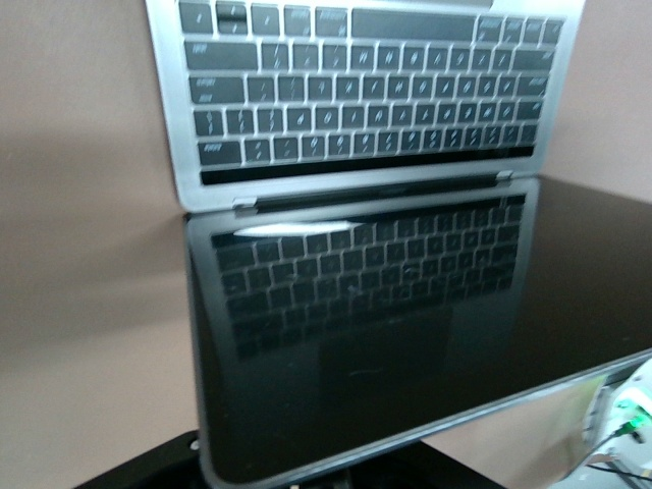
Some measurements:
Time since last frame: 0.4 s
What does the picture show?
It shows an open laptop that appears upside down, with its keyboard reflected in its dark, glossy screen.
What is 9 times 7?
9 times 7 is 63.
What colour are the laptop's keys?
The keys are black.
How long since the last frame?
0.4 seconds
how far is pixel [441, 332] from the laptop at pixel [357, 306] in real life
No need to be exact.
4 cm
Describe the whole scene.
An open laptop fills most of the view, with its keyboard at the top and its dark screen below reflecting the keys. Behind it is a plain beige-pink surface. At the lower right there is a white object with a green glow and some cables.
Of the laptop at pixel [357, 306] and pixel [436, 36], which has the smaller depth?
The laptop at pixel [357, 306]
